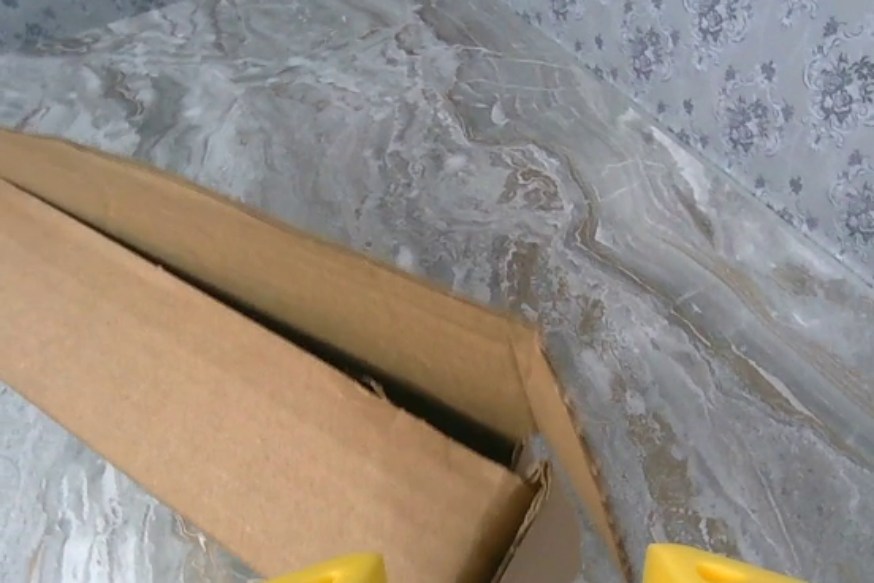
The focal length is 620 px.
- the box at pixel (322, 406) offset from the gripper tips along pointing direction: 2 inches
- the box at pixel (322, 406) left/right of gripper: left
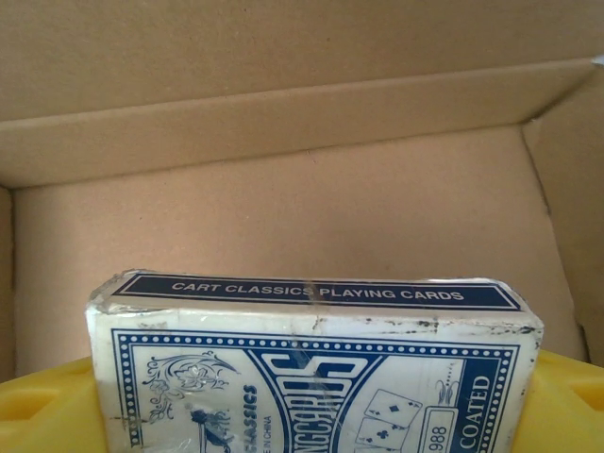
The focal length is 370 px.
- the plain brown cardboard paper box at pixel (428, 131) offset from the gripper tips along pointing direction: 5 inches
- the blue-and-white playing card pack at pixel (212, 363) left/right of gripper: left
